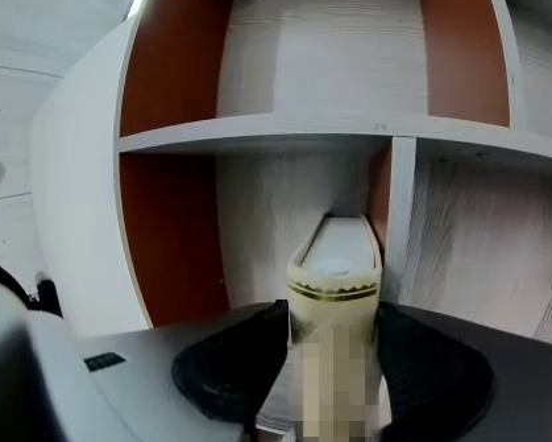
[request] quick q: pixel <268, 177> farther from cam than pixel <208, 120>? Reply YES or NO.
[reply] YES.
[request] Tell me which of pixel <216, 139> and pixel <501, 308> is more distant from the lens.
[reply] Pixel <501, 308>.
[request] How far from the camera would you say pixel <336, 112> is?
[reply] About 8.1 centimeters.
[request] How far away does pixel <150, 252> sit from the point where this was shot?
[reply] About 19.2 centimeters.
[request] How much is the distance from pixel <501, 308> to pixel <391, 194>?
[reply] About 31.5 centimeters.
